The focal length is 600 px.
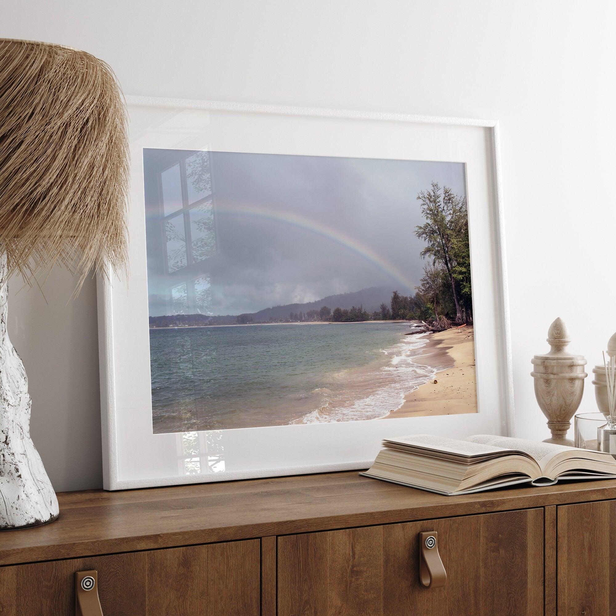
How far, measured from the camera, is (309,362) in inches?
52.9

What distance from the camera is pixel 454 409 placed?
144 centimetres

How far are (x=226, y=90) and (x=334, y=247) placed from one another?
0.42 metres

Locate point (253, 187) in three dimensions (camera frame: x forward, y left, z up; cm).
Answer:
(133, 12, 27)

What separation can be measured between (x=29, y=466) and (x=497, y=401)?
41.1 inches

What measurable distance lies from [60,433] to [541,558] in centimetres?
95

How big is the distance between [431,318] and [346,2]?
2.55ft

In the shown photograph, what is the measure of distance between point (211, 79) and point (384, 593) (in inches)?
42.8

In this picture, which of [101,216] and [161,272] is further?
[161,272]

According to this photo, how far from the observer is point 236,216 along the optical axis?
1.31m

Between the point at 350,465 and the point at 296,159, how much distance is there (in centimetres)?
70

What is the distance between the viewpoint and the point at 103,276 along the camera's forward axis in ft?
3.97

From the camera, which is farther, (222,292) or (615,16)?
(615,16)

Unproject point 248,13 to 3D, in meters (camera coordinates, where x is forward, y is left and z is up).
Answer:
(1.35, 0.13, 0.66)

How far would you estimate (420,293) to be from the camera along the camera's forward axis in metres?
1.44

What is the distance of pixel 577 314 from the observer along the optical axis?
5.24 ft

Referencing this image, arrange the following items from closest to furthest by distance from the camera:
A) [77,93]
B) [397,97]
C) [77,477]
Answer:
[77,93] → [77,477] → [397,97]

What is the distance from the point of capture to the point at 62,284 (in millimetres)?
1224

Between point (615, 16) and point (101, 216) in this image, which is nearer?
point (101, 216)

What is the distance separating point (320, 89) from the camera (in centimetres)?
140

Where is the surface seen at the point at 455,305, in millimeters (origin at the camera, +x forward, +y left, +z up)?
(1459, -359, 5)

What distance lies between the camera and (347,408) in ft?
4.46

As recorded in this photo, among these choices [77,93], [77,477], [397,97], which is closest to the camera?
[77,93]
